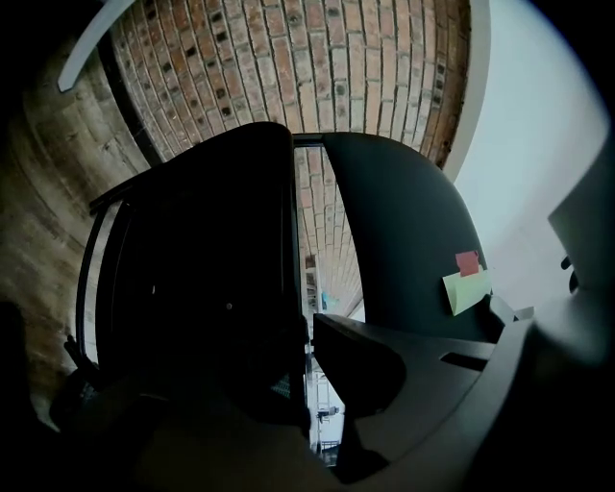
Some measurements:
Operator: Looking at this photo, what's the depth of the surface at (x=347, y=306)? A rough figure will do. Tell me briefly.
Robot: 272 cm.
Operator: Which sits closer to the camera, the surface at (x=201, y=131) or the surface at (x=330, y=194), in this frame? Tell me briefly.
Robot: The surface at (x=201, y=131) is the nearer one.
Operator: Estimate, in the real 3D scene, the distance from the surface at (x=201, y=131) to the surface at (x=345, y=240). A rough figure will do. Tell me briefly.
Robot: Just about 100 cm.
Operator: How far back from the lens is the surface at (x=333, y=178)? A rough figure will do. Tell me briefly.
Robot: Close to 63 cm.
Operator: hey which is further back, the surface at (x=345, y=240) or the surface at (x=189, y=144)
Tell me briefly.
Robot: The surface at (x=345, y=240) is the more distant one.
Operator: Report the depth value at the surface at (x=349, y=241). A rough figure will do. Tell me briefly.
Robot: I'd say 101 cm.
